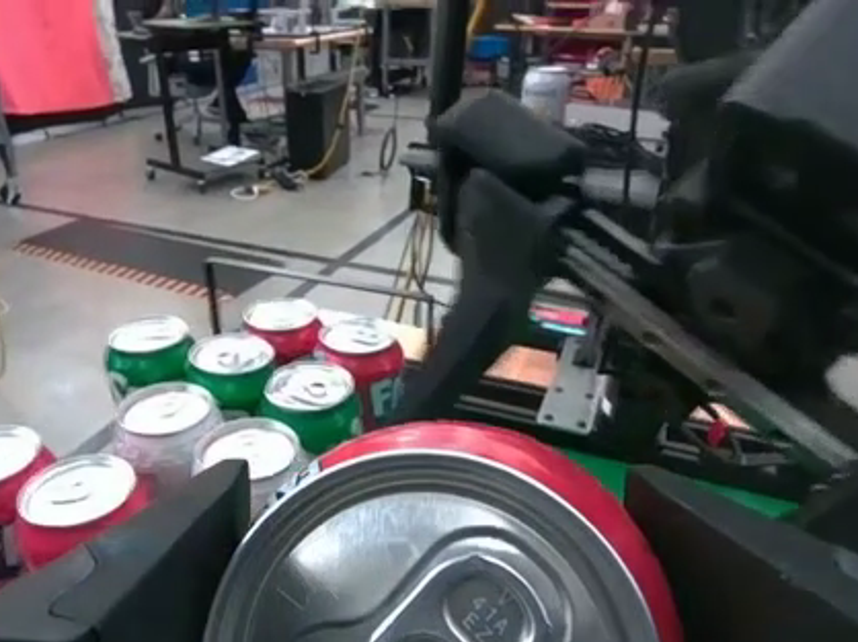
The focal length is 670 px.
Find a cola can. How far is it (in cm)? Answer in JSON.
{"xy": [282, 321], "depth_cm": 48.8}
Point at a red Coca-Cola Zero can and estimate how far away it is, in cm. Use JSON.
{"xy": [87, 493], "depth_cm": 32.7}
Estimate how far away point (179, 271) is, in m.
3.09
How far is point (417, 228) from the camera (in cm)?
122.1
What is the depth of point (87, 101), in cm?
502.3
